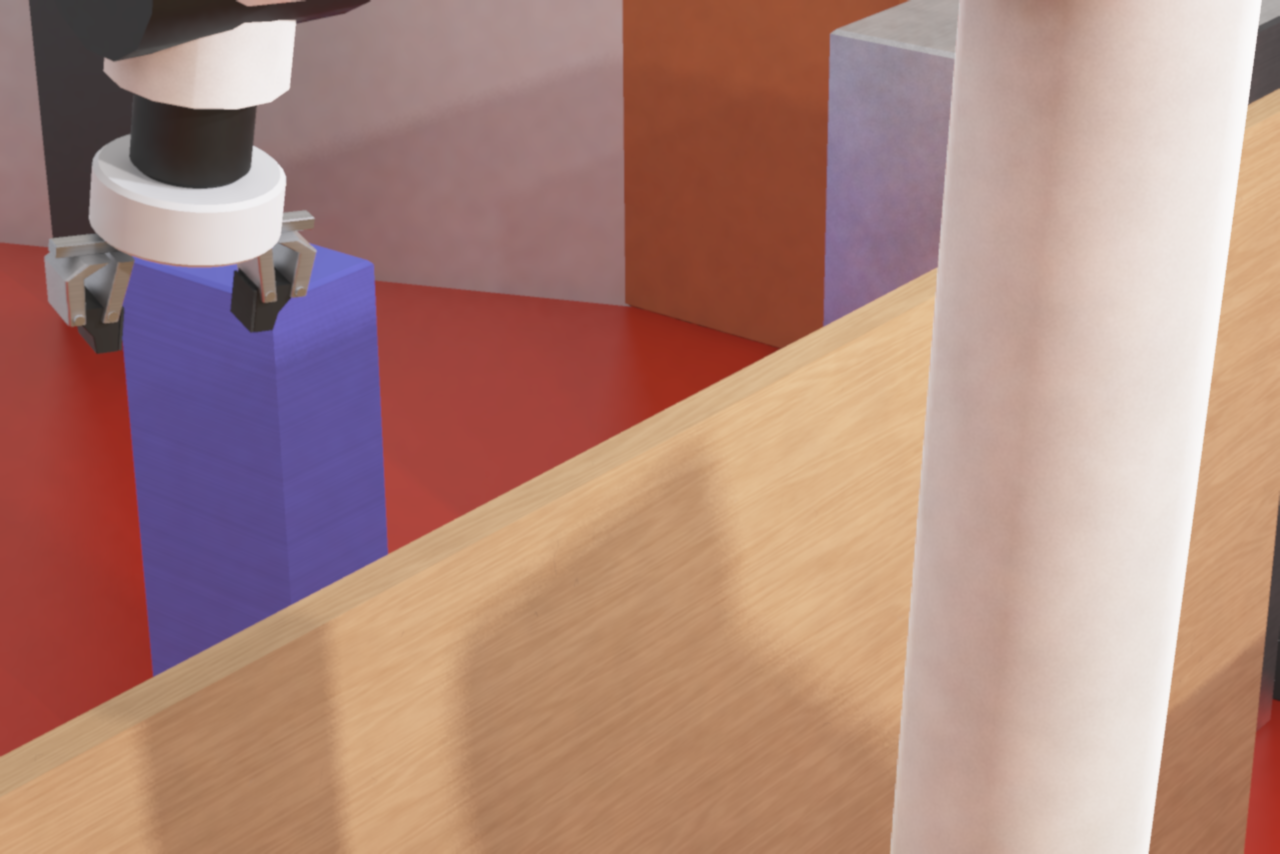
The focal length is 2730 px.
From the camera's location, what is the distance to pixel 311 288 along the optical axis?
7.880ft

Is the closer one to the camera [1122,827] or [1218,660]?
[1122,827]

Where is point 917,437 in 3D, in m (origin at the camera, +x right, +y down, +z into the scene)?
(0.134, 0.005, 1.321)

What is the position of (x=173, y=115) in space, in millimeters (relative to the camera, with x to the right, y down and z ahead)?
(-193, -129, 1129)

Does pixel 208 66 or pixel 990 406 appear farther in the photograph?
pixel 208 66

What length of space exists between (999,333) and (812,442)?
0.511 meters

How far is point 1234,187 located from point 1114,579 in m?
0.113

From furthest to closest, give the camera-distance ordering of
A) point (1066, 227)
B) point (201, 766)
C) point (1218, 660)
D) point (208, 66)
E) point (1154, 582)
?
point (1218, 660) → point (208, 66) → point (201, 766) → point (1154, 582) → point (1066, 227)

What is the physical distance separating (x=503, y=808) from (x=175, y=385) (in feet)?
4.674

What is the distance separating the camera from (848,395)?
4.133ft

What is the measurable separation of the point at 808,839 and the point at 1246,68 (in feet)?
2.266

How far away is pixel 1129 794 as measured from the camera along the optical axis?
802 mm

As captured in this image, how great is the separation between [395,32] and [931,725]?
319.4 centimetres

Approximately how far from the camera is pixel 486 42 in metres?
3.864

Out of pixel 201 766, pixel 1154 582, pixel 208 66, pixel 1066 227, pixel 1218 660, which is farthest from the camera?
pixel 1218 660

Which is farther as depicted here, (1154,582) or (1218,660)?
(1218,660)

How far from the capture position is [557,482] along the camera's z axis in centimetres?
111.4

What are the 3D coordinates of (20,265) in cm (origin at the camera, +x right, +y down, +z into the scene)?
(-94.0, -24.5, 413.6)

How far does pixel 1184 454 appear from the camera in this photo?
755mm

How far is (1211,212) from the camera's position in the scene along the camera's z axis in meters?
0.722

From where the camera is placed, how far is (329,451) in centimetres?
247.4

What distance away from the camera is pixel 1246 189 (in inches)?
61.07

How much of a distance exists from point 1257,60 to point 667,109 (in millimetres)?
1458
